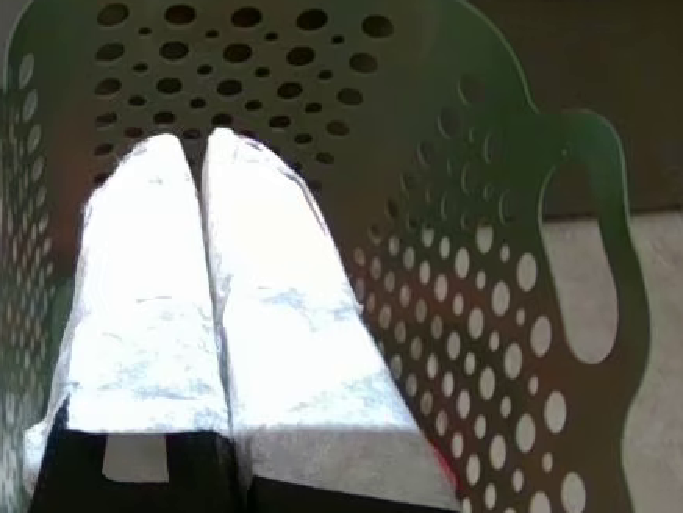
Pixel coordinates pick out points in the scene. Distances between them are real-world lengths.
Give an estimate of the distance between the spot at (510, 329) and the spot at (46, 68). 29.0 centimeters.
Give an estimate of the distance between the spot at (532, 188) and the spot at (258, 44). 18.1 centimeters.
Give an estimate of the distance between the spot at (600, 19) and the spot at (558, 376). 26.4 centimeters.
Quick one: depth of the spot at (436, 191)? 64.1 centimeters.
